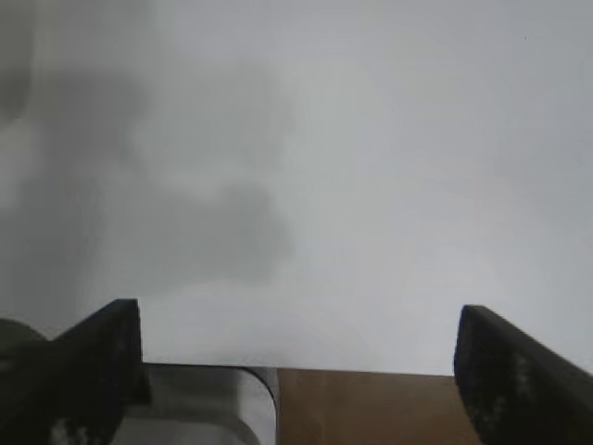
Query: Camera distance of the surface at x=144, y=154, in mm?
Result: 299
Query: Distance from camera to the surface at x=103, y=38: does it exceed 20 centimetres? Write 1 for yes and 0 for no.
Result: 1
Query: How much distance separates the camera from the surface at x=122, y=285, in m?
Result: 0.298
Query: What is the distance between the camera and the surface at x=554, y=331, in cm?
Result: 29.3
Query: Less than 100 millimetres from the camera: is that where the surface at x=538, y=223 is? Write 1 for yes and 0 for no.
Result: 0
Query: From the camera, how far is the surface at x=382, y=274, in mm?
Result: 295
